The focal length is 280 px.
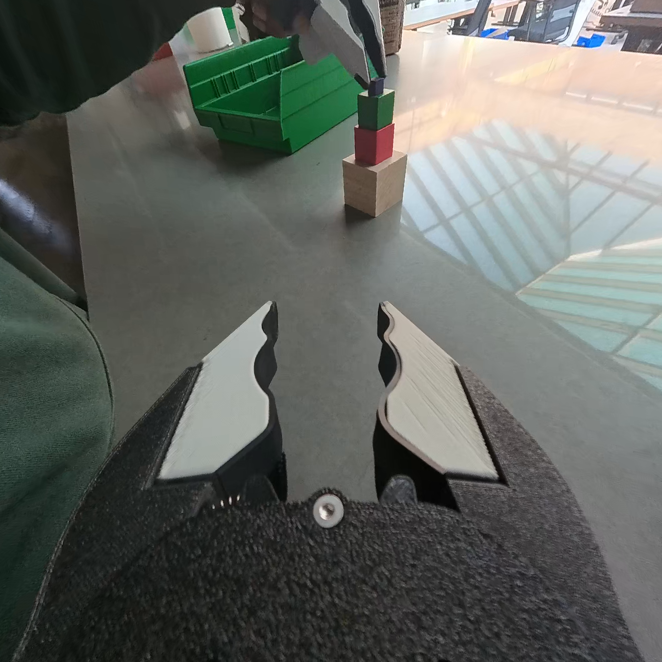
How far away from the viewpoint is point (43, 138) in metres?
3.048

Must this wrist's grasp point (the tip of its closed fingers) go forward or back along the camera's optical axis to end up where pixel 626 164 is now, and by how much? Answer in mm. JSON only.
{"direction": "forward", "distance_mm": 182}

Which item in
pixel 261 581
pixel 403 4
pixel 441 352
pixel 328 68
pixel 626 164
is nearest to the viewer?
pixel 261 581

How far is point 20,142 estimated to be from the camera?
3.038 metres

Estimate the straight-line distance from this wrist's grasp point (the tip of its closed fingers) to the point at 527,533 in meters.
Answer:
0.119

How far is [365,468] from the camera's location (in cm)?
17.0

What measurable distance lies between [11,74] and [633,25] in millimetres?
2724

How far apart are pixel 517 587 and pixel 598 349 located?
0.228 metres

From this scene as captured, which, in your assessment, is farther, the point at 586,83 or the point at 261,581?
the point at 586,83

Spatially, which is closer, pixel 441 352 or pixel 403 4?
pixel 441 352

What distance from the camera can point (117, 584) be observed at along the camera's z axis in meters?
0.043

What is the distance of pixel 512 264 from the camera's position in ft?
0.844

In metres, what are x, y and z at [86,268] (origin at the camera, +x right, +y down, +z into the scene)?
(-0.281, -0.072, 0.319)

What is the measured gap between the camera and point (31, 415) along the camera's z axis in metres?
0.145

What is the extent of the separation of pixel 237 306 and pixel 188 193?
25.4cm

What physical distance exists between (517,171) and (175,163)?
0.520m

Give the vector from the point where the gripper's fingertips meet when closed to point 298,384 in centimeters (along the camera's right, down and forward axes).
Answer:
(-2.4, 5.4, 5.4)

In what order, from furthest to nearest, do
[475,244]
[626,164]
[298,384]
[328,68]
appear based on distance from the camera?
[328,68], [626,164], [475,244], [298,384]

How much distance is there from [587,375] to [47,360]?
0.346 meters

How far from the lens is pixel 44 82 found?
253 millimetres

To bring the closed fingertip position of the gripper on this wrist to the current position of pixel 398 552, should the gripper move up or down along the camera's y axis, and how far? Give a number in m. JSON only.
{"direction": "down", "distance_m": 0.051}

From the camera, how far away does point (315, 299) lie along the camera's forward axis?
0.256 m

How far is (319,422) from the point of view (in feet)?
0.620

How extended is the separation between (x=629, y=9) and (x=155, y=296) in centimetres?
291.2

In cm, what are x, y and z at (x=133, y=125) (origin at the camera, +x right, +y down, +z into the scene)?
(-43.8, -45.7, 61.7)

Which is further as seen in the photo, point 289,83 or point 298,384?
point 289,83

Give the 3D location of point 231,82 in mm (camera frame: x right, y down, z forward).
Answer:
(-181, -451, 503)
